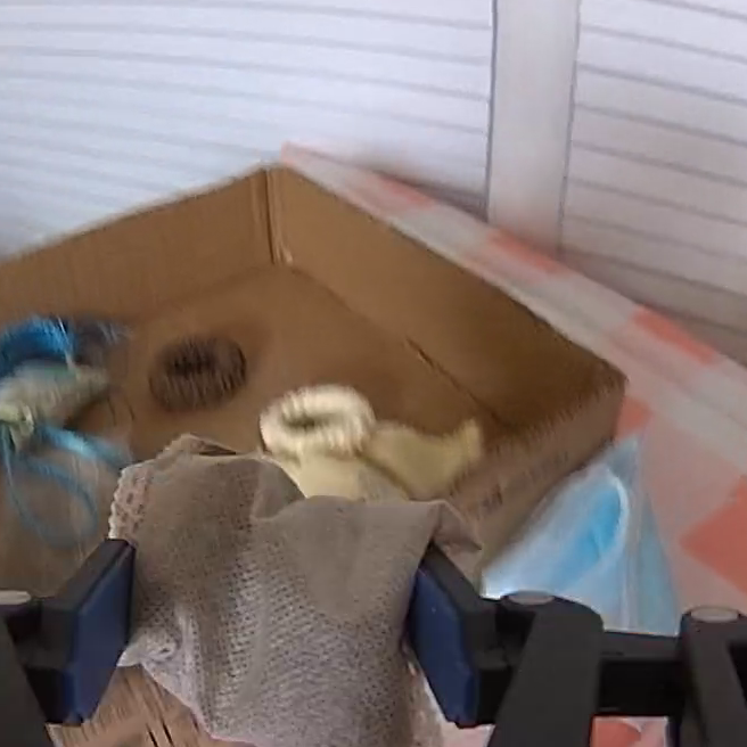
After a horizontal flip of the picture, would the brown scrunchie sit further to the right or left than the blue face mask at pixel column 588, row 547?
Right.
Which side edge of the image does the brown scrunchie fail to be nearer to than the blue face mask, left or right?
Right.
